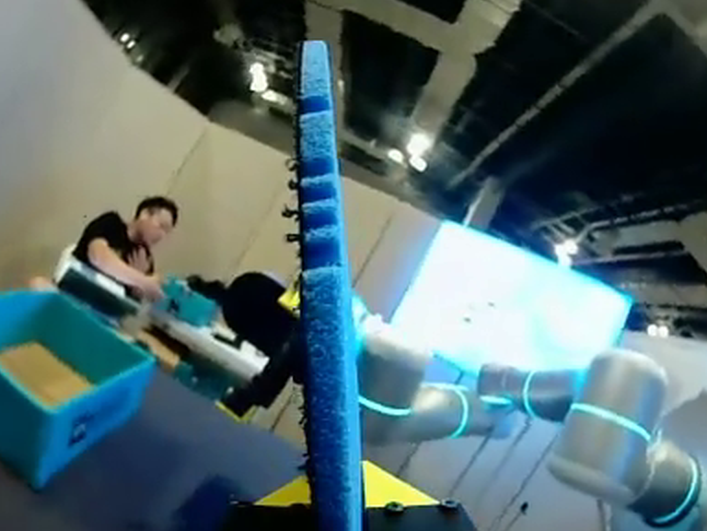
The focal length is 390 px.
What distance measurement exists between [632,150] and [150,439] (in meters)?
4.983

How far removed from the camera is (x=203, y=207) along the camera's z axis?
2.600 meters

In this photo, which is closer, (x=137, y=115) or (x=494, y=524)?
(x=494, y=524)

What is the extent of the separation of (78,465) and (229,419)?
53.1cm

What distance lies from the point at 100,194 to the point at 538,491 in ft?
11.333

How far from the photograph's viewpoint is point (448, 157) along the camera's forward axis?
5.629 m

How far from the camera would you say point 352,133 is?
6.137 meters

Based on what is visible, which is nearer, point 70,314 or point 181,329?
point 70,314

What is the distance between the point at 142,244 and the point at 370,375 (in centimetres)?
173.9

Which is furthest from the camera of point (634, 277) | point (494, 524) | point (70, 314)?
point (634, 277)

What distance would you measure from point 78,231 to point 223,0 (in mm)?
4060

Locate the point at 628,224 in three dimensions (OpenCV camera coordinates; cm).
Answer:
(390.8, -72.3, 454.3)

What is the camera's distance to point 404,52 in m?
4.246

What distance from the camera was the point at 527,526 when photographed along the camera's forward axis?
76.35 inches

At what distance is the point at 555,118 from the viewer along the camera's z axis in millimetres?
3918

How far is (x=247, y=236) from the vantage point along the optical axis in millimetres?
2552

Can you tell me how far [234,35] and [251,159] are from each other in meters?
3.651

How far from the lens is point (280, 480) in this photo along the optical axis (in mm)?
782

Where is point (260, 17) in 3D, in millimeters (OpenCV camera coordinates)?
(-1224, -3428, 4439)

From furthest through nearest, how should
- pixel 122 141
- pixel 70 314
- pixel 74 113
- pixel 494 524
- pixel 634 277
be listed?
1. pixel 634 277
2. pixel 122 141
3. pixel 494 524
4. pixel 74 113
5. pixel 70 314

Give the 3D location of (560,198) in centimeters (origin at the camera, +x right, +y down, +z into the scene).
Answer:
(297.2, -104.7, 502.1)

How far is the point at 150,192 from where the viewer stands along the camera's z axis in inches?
99.03

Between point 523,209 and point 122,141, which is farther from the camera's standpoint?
point 523,209
